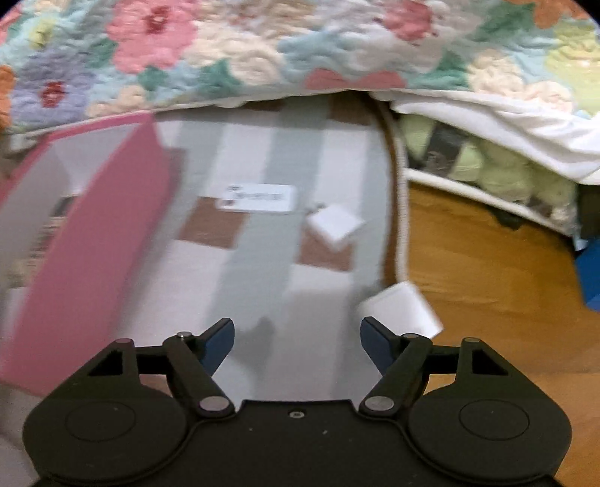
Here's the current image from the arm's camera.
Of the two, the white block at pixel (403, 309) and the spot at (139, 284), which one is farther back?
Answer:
The spot at (139, 284)
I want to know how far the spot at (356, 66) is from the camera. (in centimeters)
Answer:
About 20.6 centimeters
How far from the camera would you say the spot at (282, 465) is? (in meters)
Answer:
About 0.040 meters
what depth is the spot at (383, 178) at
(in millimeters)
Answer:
About 311 millimeters
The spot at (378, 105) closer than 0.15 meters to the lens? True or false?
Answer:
False
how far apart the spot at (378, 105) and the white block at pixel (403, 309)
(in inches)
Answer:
About 11.0 inches
